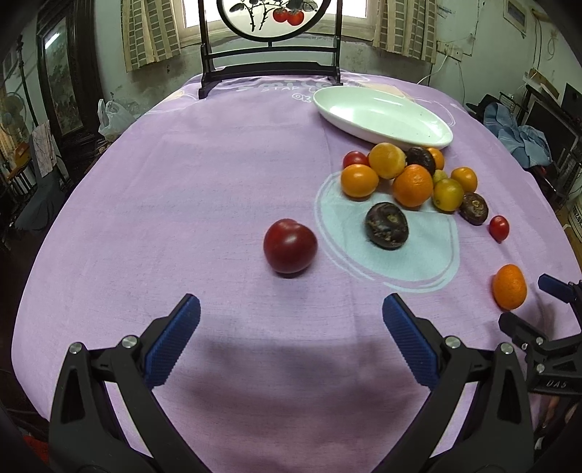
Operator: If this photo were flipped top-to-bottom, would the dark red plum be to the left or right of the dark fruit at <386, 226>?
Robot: left
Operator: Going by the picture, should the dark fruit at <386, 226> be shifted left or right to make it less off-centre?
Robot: left
